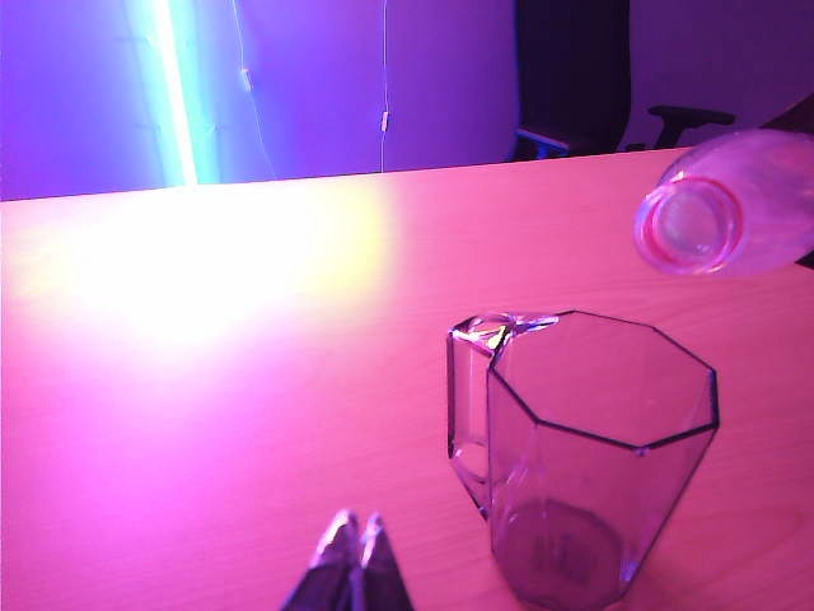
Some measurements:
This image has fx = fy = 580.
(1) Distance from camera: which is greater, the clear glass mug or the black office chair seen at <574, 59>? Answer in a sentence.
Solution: I think the black office chair.
